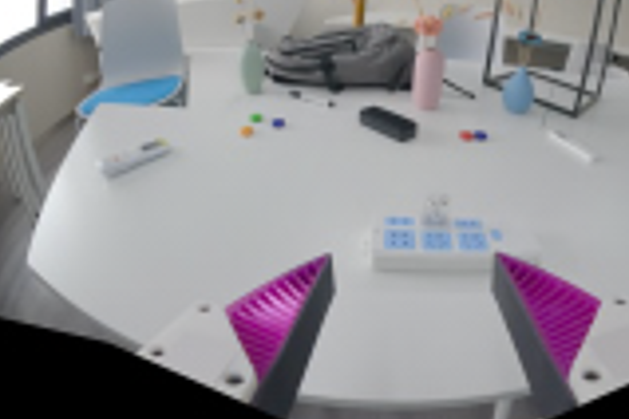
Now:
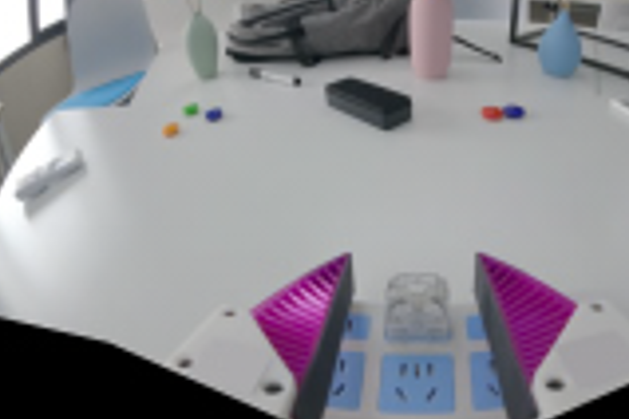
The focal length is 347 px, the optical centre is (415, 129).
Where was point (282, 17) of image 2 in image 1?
[318, 53]
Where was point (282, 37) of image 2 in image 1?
[317, 68]
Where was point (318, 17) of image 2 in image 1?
[345, 56]
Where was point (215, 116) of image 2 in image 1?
[281, 124]
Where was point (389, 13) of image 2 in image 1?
[397, 58]
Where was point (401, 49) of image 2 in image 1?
[404, 85]
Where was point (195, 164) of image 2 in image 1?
[280, 154]
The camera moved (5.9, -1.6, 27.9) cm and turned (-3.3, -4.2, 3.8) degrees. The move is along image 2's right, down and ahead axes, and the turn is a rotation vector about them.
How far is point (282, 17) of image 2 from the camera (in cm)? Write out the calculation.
Match in image 1: (318, 53)
Lens distortion: too large to triangulate
Depth ~ 69.6 cm
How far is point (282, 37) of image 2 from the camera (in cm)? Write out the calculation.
Match in image 1: (317, 68)
Lens distortion: too large to triangulate
Depth ~ 67.5 cm
